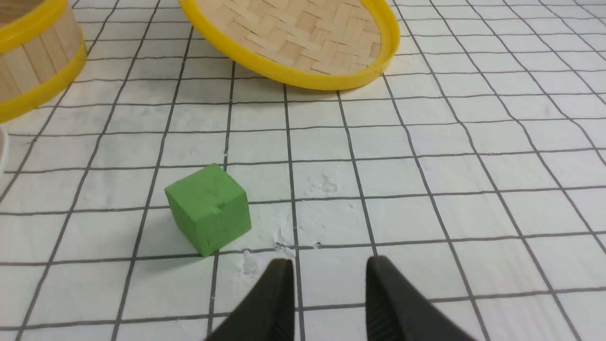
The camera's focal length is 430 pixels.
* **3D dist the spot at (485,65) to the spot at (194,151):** 0.30 m
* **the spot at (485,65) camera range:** 0.43 m
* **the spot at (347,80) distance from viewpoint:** 0.38 m
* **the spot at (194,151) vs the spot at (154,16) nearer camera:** the spot at (194,151)
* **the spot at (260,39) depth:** 0.40 m
